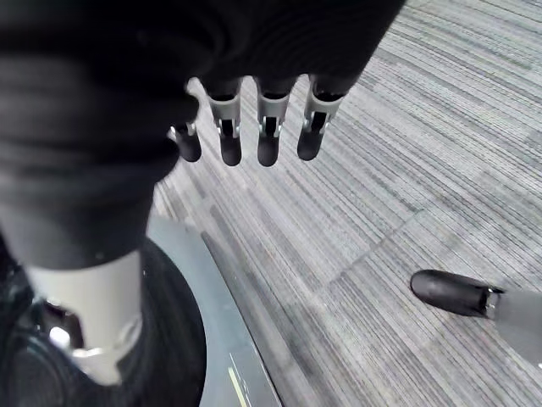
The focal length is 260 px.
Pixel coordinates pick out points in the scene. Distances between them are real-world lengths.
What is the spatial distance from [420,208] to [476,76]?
11.59 inches

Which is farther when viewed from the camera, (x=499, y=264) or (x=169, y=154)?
(x=499, y=264)

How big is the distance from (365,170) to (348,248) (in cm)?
17.7

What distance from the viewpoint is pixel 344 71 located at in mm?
80

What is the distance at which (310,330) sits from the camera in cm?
55.5

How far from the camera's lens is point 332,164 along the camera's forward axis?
0.63 meters

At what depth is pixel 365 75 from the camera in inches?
25.68

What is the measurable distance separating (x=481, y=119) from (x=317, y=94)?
0.57 meters

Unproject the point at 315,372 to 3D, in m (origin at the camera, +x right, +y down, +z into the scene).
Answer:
(0.101, 0.307, 0.531)

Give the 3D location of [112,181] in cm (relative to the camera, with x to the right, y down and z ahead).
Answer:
(-3.6, -0.9, 6.2)

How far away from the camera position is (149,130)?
2.43 inches

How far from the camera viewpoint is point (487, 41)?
21.31 inches

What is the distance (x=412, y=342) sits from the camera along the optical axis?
0.47 meters

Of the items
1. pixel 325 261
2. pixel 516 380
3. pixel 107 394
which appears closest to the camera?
pixel 107 394

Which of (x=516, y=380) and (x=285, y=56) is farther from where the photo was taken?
(x=516, y=380)

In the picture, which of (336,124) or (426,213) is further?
(336,124)

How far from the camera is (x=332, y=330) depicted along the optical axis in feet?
1.75

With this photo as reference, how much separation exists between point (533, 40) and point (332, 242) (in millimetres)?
549

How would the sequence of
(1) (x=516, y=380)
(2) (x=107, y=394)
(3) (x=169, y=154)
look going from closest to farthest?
1. (3) (x=169, y=154)
2. (2) (x=107, y=394)
3. (1) (x=516, y=380)

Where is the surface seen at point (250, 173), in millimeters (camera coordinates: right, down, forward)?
(-42, -129, 752)

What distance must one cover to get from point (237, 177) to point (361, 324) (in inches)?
19.44

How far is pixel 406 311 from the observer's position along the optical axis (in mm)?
483

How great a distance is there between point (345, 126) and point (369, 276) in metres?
0.35
